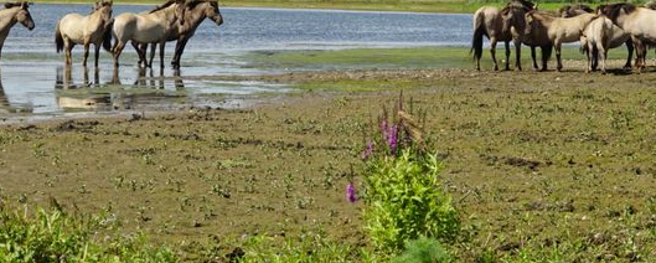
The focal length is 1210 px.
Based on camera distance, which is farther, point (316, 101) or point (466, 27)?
point (466, 27)

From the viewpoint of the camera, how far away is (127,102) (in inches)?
762

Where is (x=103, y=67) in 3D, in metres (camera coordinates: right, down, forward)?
(-5.32, -1.51, 28.50)

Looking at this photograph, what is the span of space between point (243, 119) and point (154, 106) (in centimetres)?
288

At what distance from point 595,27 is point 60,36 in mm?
12484

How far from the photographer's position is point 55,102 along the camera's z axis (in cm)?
1919

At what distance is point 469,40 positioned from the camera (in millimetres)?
49889

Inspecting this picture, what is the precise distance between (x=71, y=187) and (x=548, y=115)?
7.67 meters

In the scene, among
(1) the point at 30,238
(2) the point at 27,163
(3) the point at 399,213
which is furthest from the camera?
(2) the point at 27,163

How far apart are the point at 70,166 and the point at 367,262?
17.7 ft

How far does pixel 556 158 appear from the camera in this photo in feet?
40.6

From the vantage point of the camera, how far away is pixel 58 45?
28660 mm

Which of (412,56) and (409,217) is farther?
(412,56)

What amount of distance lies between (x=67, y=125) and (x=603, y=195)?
7.47 meters

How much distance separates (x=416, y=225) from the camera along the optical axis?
288 inches

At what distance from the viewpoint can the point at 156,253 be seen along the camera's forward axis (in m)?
7.84

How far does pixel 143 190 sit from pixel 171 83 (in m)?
13.1

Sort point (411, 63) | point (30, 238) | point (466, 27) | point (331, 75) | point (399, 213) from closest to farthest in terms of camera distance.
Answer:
point (30, 238), point (399, 213), point (331, 75), point (411, 63), point (466, 27)

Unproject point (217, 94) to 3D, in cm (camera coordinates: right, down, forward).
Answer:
(-191, -63, 2086)

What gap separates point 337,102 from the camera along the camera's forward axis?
1894 centimetres

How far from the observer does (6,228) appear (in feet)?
19.1

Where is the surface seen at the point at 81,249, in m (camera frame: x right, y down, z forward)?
(-1.30, 0.63, 6.36)

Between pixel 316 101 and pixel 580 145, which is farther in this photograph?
pixel 316 101
